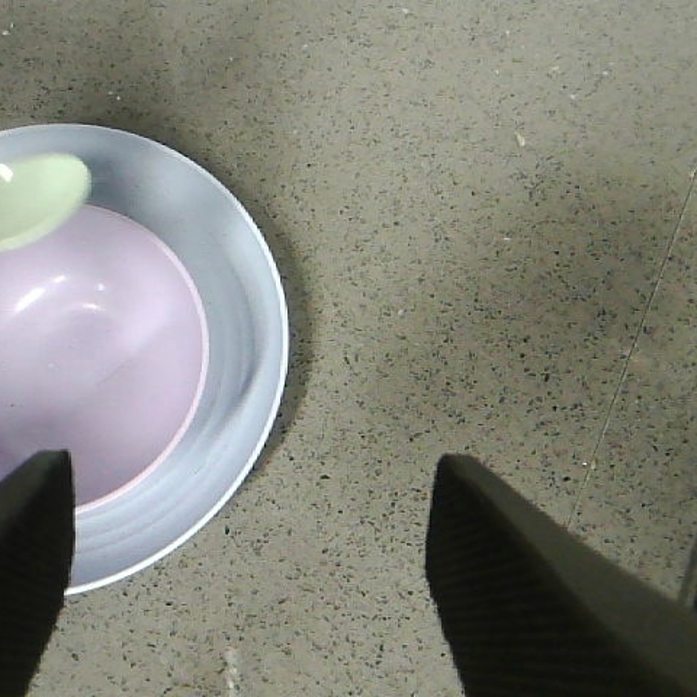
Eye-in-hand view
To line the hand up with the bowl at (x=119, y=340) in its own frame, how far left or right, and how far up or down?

65 millimeters left, 63 millimeters down

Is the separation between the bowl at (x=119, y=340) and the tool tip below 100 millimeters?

nope

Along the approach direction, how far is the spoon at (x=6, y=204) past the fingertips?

137 millimeters

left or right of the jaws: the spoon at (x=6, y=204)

left

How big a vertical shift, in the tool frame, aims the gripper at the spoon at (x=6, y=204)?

22 millimeters up

